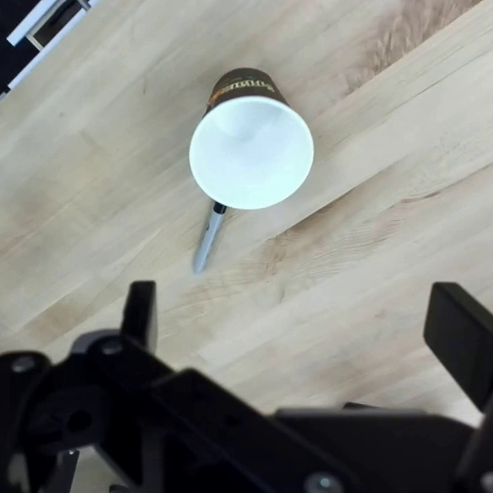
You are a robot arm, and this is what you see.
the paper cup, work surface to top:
10.5 cm.
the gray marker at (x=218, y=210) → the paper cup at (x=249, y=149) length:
7.8 cm.
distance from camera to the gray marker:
50.2 cm.
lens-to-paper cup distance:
44.7 cm.
